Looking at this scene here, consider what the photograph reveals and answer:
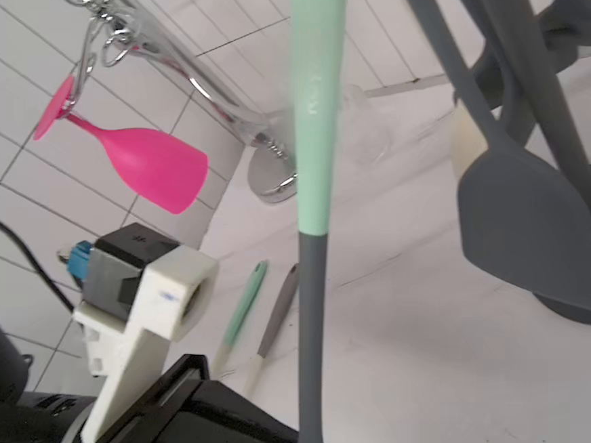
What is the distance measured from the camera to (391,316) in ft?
1.483

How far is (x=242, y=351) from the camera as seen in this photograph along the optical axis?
583 millimetres

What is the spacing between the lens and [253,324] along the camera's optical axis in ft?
1.956

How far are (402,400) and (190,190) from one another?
0.348 metres

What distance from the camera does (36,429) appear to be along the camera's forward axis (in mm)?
241

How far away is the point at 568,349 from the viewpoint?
1.061 ft

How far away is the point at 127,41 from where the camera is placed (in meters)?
0.557

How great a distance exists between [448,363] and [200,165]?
1.236ft

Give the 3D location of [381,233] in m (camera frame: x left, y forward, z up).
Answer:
(-0.101, 0.516, -0.013)

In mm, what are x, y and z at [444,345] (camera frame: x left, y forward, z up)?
(-136, 396, -105)

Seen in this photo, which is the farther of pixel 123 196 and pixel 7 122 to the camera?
pixel 123 196

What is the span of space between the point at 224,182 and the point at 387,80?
38.7 cm

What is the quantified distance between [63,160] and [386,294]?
53.7 centimetres

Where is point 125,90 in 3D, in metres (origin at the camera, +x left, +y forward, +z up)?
(0.273, 0.794, 0.201)

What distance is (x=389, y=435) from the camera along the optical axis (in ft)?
1.292

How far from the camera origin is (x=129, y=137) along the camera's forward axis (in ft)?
1.848

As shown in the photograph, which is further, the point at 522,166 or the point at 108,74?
the point at 108,74

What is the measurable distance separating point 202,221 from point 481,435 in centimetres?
64.2

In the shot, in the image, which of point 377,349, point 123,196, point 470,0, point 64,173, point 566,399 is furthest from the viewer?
point 123,196

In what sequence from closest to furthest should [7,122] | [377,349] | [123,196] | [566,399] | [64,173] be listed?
[566,399] → [377,349] → [7,122] → [64,173] → [123,196]

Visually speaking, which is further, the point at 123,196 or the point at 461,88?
the point at 123,196

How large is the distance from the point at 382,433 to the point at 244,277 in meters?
0.316

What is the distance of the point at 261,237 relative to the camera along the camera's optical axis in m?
0.678
